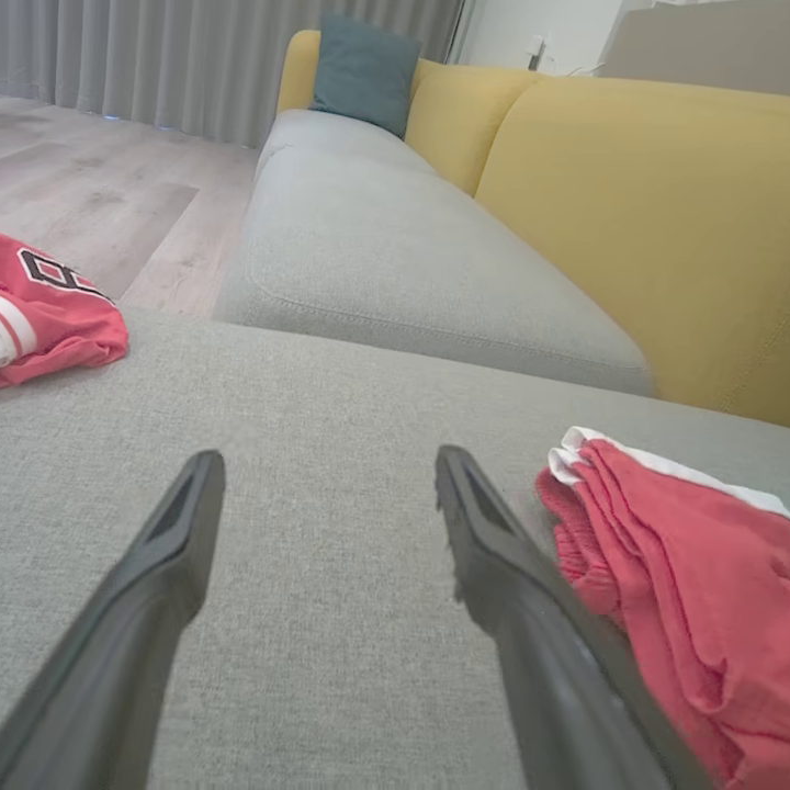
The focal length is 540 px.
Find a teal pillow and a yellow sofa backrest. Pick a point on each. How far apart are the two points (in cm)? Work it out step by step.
Teal pillow: at (368, 56), depth ~ 240.4 cm
Yellow sofa backrest: at (788, 232), depth ~ 58.5 cm
Gap in the image plane ~ 148.0 cm
Depth gap = 240.4 - 58.5 = 181.9 cm
Distance = sqrt(gap in the image plane**2 + depth gap**2) = sqrt(148.0**2 + 181.9**2) = 234.5 cm
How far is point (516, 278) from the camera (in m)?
0.766
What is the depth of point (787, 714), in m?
0.175
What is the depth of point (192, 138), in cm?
327.4
